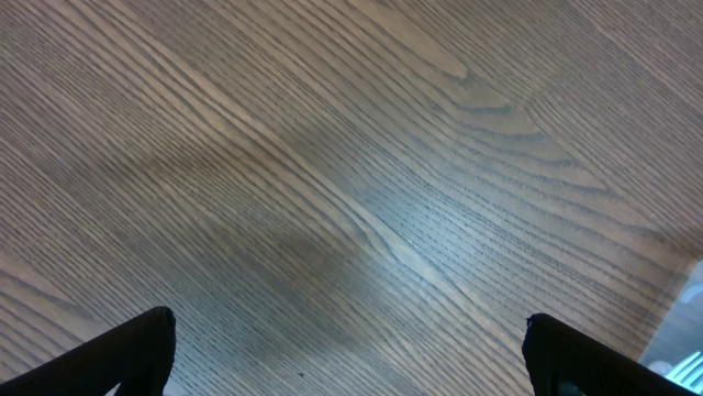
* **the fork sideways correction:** Right 0.236 m.
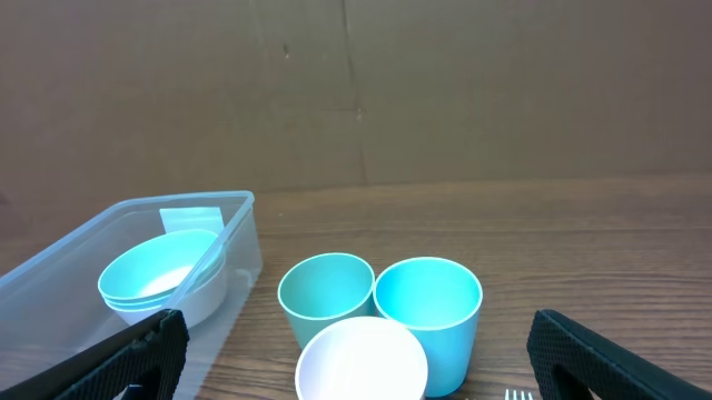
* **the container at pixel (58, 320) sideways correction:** Left 0.291 m.
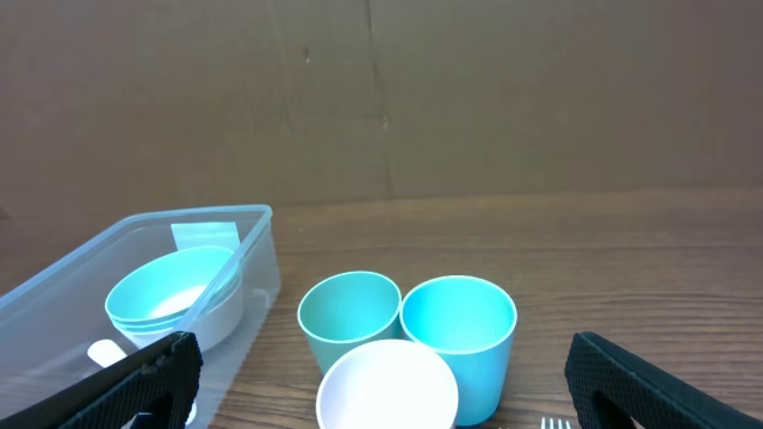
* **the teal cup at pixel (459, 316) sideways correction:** Right 0.061 m.
